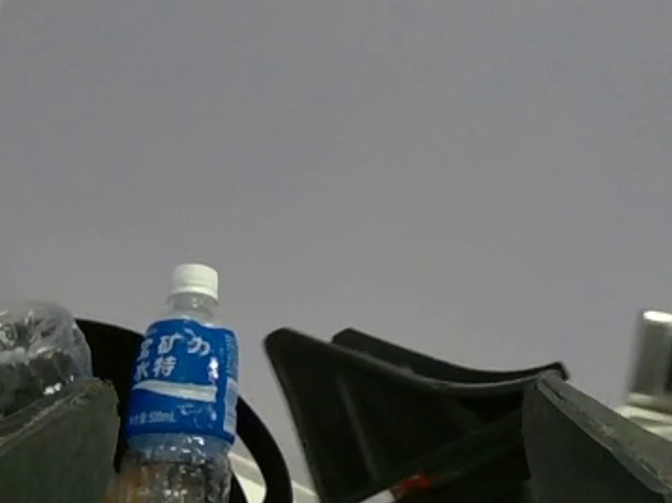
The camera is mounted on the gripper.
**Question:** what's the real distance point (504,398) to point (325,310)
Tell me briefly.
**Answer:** Measured in 3D, the distance from point (504,398) to point (325,310) is 52.7 centimetres.

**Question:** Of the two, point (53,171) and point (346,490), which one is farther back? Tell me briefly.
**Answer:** Measured from the camera, the farther of point (53,171) and point (346,490) is point (53,171).

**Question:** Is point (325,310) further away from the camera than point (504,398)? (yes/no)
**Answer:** yes

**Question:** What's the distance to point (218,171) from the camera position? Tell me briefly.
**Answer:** Measured from the camera, point (218,171) is 72.5 centimetres away.

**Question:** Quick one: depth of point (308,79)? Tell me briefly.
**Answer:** Point (308,79) sits 69.2 centimetres from the camera.

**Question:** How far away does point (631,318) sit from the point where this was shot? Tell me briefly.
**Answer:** The depth of point (631,318) is 77.9 centimetres.

